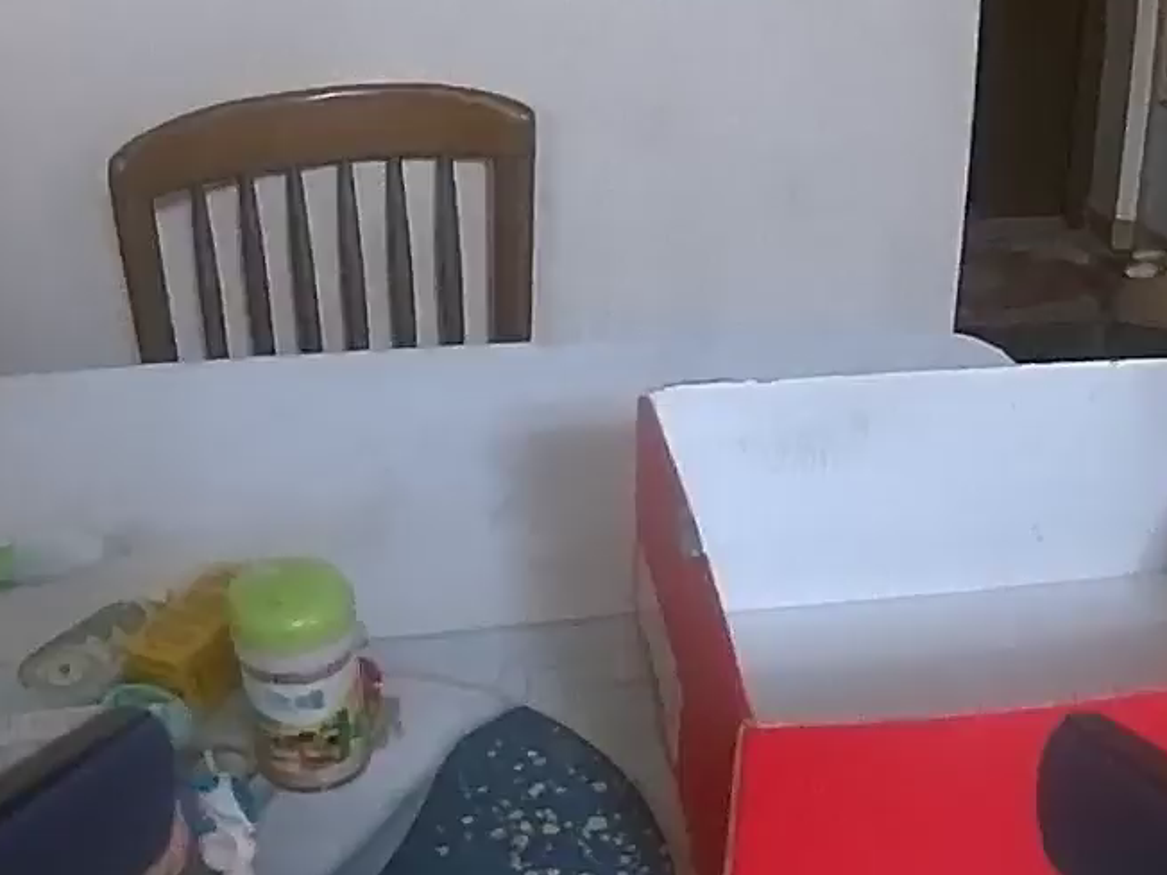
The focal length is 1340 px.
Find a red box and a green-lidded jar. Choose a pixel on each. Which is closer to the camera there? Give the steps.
Red box: pixel (886, 582), depth ≈ 58.0 cm
Green-lidded jar: pixel (299, 639), depth ≈ 44.5 cm
Compare the depths: 44.5 < 58.0
Closer to the camera: green-lidded jar
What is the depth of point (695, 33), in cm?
142.7
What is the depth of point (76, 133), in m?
1.340
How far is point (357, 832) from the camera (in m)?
0.456
